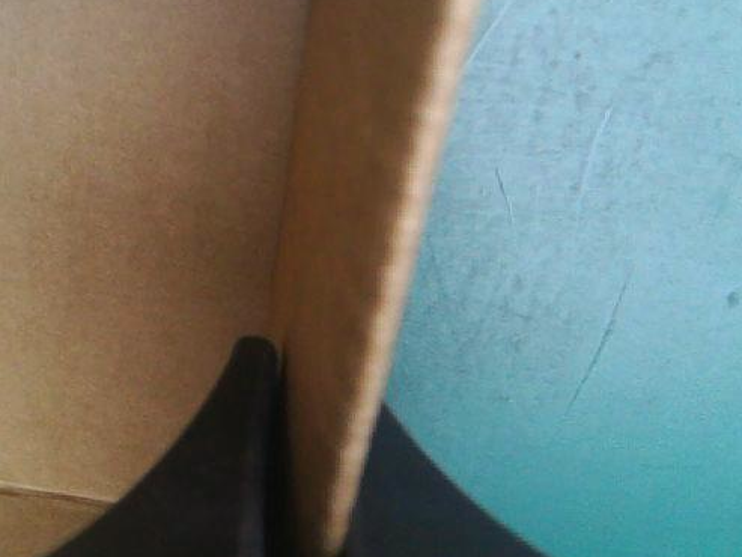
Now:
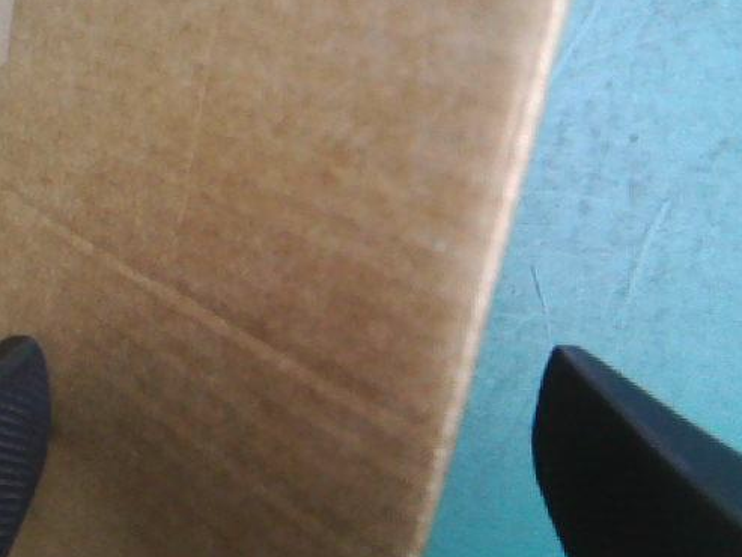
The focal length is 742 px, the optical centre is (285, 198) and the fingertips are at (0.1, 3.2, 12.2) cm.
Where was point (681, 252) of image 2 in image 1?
[624, 150]
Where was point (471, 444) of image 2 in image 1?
[451, 325]
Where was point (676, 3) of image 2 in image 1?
out of view
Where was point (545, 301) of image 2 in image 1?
[509, 199]
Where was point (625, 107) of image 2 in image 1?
[568, 29]
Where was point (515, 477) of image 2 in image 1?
[490, 352]
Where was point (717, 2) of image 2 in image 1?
out of view
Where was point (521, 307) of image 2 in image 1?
[489, 205]
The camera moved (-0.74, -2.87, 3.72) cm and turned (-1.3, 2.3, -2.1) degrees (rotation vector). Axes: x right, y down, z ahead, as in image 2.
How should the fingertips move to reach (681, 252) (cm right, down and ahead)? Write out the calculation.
Same point in image 1: (624, 150)
Lens distortion: small
Corrected for the turn = (624, 150) rotated by (1.3, -2.3, 2.1) degrees = (591, 146)
Shift in y = 146 − 252 = -106 px
Pixels from centre = 146 − 198 = -52 px
Depth = (focal length × move down − pixels from centre × move ahead) / shift = (742 × (-2.87) − (-52) × 3.72) / (-106) = (-2129.54 − (-193.44)) / (-106) = -1936.1 / (-106) = 18.3 cm
Right of the camera = (x − centre x) × depth / focal length = (681 − 285) × 18.3 / 742 = 9.8 cm
Down from the camera = (y − centre y) × depth / focal length = (252 − 198) × 18.3 / 742 = 1.3 cm
From the fingertips = (right, down, depth) − fingertips = (9.8, 1.3, 18.3) − (0.1, 3.2, 12.2) = (9.7, -1.9, 6.1) cm
Between the fingers? no
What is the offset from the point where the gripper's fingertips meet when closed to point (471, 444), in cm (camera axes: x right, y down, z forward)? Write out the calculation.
Same point in image 1: (451, 325)
Lens distortion: small
Corrected for the turn = (451, 325) rotated by (1.3, -2.3, 2.1) degrees = (415, 312)
Shift in y = 312 − 444 = -132 px
Pixels from centre = 312 − 198 = 114 px
Depth = (focal length × move down − pixels from centre × move ahead) / shift = (742 × (-2.87) − 114 × 3.72) / (-132) = (-2129.54 − 424.08) / (-132) = -2553.62 / (-132) = 19.3 cm
Right of the camera = (x − centre x) × depth / focal length = (471 − 285) × 19.3 / 742 = 4.8 cm
Down from the camera = (y − centre y) × depth / focal length = (444 − 198) × 19.3 / 742 = 6.4 cm
From the fingertips = (right, down, depth) − fingertips = (4.8, 6.4, 19.3) − (0.1, 3.2, 12.2) = (4.7, 3.2, 7.1) cm
Between the fingers? no
